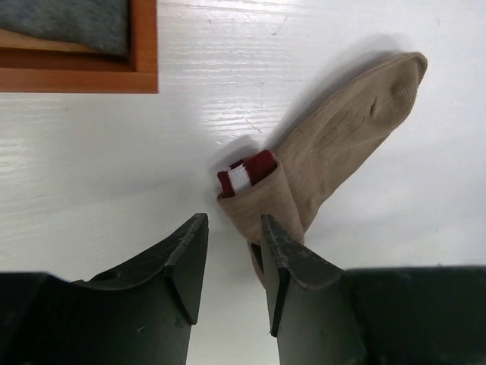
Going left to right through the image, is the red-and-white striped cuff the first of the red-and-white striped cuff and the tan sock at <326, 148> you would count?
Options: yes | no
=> yes
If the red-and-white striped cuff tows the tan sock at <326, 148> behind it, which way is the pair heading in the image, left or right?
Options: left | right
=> left
